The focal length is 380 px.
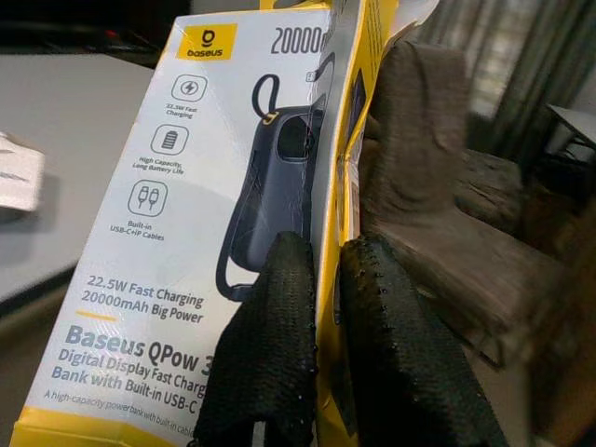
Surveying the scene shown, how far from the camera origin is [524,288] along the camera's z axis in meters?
0.898

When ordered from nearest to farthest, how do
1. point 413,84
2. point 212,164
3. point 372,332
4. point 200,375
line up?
point 372,332 → point 200,375 → point 212,164 → point 413,84

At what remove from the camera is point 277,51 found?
0.134m

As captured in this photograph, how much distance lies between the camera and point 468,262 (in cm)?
94.6

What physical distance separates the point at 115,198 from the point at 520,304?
952 millimetres

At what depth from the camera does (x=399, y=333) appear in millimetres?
59

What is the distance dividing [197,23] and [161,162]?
6.1cm

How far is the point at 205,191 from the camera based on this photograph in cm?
12.2

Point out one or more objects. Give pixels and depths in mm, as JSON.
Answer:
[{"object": "package", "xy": [223, 213], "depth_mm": 118}]

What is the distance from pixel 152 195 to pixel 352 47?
0.076 metres

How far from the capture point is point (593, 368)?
897 millimetres

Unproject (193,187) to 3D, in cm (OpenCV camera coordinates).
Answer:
(-3.4, -1.0, 12.3)

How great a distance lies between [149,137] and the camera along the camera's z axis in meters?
0.131

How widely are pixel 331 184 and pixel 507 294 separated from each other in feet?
3.052

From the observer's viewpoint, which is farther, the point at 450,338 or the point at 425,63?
the point at 425,63

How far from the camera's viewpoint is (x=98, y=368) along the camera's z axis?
0.102 m

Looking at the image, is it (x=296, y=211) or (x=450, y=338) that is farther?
(x=296, y=211)

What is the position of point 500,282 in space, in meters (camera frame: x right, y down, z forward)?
(0.484, 0.150, 0.894)
